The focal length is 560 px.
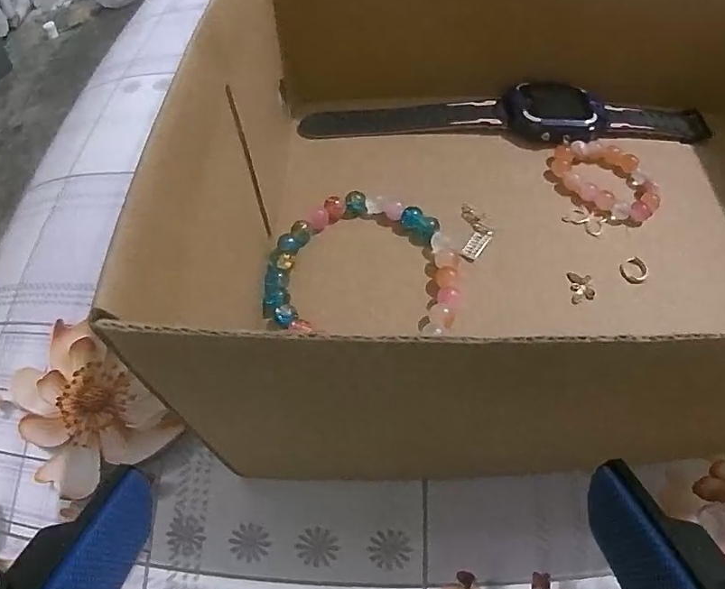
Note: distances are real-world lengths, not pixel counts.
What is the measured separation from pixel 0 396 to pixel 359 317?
0.556 feet

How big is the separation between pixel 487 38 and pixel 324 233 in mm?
137

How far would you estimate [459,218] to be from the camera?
25.2 centimetres

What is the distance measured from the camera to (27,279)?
24.9 centimetres

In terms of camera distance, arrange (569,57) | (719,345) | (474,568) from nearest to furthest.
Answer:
(719,345) < (474,568) < (569,57)

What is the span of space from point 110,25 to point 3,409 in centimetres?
151.9

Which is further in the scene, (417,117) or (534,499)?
(417,117)

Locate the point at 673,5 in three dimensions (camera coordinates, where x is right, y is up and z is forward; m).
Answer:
(0.166, 0.159, 0.237)

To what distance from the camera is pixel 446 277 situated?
0.740ft

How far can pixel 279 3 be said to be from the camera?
0.250m

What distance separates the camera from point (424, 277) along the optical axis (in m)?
0.235

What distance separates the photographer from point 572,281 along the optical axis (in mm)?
229

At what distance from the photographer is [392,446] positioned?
5.89 inches

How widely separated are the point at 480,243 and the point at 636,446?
0.116 meters

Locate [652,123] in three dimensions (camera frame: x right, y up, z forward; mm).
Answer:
(166, 100, 277)

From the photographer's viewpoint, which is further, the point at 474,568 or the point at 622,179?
the point at 622,179

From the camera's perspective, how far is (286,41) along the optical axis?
270 mm

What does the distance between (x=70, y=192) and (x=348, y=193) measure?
162 mm

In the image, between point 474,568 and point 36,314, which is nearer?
point 474,568

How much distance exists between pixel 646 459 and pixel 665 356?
103 millimetres

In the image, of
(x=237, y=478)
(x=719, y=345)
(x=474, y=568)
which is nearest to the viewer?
(x=719, y=345)

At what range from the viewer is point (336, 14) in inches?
10.14

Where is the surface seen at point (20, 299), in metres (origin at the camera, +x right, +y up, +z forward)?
(-0.172, -0.001, 0.242)
